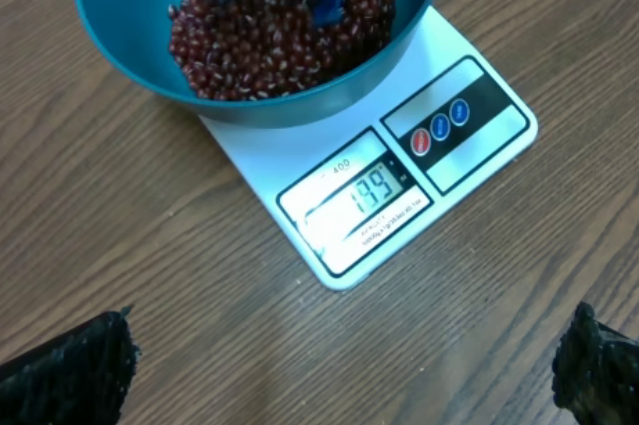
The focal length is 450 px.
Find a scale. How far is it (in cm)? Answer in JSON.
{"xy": [356, 176], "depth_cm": 24.8}
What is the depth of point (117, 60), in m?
0.183
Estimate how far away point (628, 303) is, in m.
0.237
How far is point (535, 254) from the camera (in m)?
0.247
